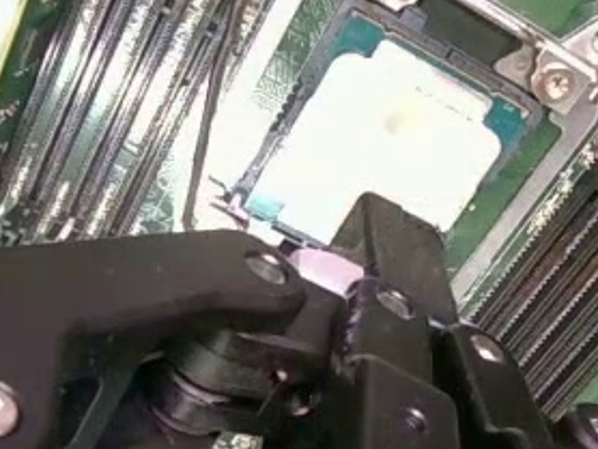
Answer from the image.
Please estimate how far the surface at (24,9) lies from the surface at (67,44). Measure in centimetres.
about 3.3 centimetres
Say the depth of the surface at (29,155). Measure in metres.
about 0.205 metres
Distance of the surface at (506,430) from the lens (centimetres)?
about 10.5 centimetres
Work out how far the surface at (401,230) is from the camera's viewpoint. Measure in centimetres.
about 15.9 centimetres
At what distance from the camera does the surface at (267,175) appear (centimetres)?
about 20.1 centimetres
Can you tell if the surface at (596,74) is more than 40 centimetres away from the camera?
no
